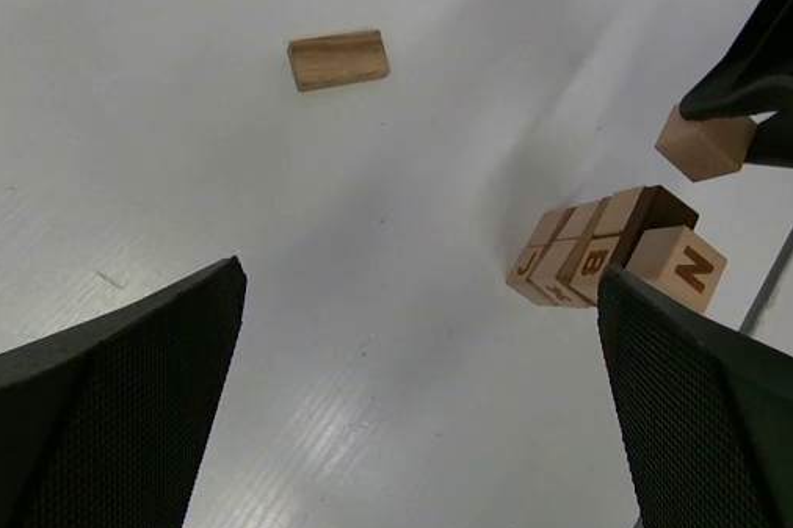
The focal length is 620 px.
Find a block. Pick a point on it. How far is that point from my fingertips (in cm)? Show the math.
Where the fingertips would meet: pixel (416, 272), depth ≈ 14.9 cm
Block: pixel (340, 58), depth ≈ 38.8 cm
Forward = object depth - fingertip depth = 38.8 - 14.9 = 23.9 cm
Right of the fingertips ≈ -5.8 cm
Down from the fingertips ≈ -10.7 cm
Straight-line distance = sqrt(forward^2 + right^2 + down^2) = sqrt(23.9^2 + (-5.8)^2 + (-10.7)^2) = 26.8 cm
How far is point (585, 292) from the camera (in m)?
0.334
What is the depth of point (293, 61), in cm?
38.1
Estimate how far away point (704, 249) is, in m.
0.282
